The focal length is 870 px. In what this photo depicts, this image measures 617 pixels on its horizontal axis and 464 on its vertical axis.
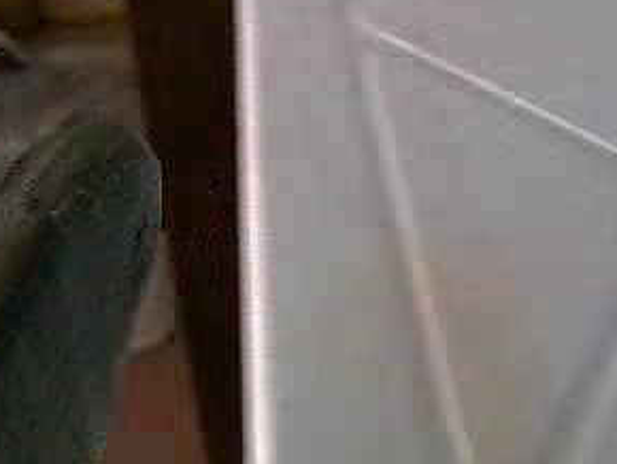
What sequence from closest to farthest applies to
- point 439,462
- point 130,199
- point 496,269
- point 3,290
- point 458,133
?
point 3,290 < point 130,199 < point 439,462 < point 496,269 < point 458,133

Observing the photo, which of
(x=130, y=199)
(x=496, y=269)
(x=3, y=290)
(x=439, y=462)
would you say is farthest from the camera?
(x=496, y=269)

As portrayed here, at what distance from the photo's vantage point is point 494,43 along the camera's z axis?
22.7 cm

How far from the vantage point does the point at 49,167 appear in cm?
8.6

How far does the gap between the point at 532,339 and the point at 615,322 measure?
0.016 m

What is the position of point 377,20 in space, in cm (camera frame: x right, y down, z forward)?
(1.9, -6.0, 23.7)

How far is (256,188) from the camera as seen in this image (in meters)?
0.190

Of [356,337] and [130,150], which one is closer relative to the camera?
[130,150]

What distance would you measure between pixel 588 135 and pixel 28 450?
6.22 inches

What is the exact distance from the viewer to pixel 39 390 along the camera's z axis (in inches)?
2.84

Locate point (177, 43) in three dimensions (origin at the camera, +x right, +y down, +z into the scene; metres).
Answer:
(-0.075, -0.108, 0.492)

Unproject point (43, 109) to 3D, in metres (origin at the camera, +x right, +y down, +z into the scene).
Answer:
(-0.280, -0.131, 0.930)

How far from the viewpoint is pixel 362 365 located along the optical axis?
0.153 m

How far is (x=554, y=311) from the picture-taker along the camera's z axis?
160mm

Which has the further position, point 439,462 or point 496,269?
point 496,269

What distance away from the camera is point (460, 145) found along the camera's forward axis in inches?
7.71

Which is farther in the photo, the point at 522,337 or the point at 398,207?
the point at 398,207

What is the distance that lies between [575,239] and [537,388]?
0.038 meters

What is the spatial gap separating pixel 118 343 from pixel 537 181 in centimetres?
11.9

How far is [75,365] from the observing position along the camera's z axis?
7.9cm

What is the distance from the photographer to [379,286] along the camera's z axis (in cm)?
16.7

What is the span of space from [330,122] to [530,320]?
7.2cm

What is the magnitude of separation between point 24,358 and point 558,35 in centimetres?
19.4
